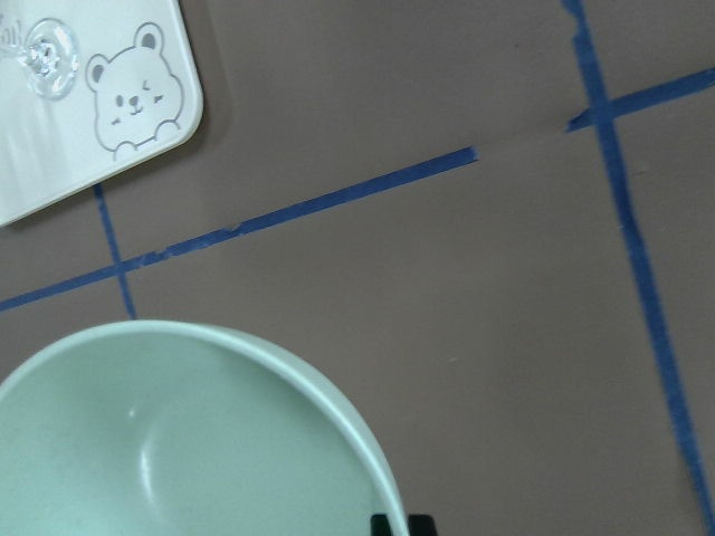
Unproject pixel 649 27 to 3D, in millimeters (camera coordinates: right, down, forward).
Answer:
(155, -127, 274)

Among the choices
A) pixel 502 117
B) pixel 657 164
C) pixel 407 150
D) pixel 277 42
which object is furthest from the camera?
pixel 277 42

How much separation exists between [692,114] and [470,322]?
167 mm

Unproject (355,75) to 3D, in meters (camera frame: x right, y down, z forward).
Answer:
(-0.002, -0.128, 0.346)

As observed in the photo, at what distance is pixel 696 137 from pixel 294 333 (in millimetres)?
282

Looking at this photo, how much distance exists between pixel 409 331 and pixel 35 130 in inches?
15.68

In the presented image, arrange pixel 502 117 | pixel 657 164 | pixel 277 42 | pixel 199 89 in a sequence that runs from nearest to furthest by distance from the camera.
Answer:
1. pixel 657 164
2. pixel 502 117
3. pixel 277 42
4. pixel 199 89

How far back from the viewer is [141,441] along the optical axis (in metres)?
0.20

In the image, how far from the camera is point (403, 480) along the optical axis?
366mm

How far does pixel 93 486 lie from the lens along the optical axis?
0.623ft

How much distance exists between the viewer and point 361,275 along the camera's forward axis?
362 mm

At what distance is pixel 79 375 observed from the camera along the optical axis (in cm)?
18.4

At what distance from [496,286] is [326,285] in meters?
0.12

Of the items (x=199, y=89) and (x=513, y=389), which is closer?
(x=513, y=389)

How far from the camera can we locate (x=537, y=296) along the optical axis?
31.4cm

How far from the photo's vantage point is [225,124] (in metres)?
0.39

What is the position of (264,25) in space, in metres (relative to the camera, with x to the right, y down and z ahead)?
(-0.068, -0.173, 0.370)

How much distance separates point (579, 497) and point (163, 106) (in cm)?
40.9

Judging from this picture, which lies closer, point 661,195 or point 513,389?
point 661,195

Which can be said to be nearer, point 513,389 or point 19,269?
point 513,389

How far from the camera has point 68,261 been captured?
0.49m

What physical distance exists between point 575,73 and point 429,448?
25.4cm

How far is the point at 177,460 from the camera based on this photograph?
0.642 ft
